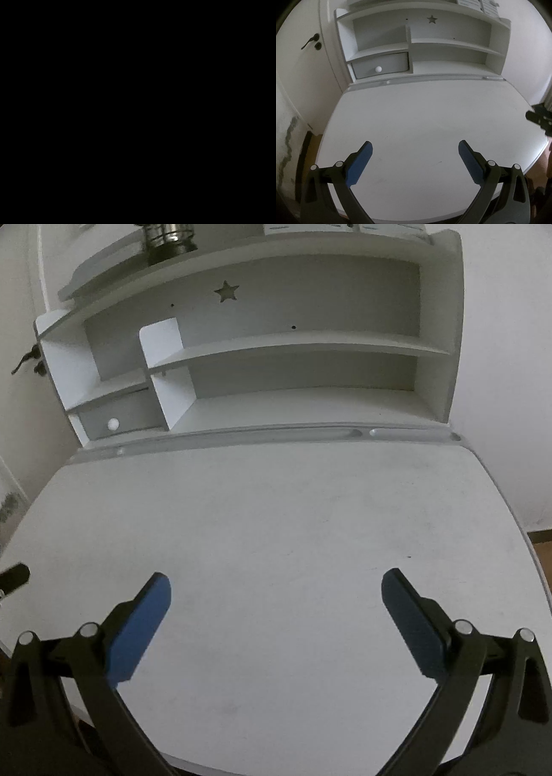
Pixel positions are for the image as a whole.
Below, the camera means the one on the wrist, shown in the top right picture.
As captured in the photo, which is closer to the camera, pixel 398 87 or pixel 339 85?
pixel 398 87

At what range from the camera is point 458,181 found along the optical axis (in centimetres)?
14.9

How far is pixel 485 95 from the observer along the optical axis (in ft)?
1.04

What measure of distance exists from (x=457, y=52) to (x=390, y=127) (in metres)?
0.54

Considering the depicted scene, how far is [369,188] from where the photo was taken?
142 mm

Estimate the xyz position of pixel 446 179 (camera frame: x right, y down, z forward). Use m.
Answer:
(0.058, 0.119, 0.155)

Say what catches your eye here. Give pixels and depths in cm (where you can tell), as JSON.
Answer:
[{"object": "white knob", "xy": [378, 69], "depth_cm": 38.3}, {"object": "star cutout", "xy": [432, 19]}, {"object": "black handle", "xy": [316, 37]}]

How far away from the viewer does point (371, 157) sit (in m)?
0.19

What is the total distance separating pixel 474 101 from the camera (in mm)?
297

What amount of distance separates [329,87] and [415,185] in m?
0.79

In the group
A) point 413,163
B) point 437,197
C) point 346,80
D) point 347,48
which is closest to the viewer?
point 437,197

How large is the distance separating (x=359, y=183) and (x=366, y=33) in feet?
1.89

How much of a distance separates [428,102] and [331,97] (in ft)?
2.42

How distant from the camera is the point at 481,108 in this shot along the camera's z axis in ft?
0.90

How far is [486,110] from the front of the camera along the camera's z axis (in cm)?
26.9

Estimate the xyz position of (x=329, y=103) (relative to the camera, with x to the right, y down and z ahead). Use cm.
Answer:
(-67.0, -6.8, 64.6)

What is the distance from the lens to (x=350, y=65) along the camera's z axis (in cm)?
35.0

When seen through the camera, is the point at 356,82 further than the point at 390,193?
Yes
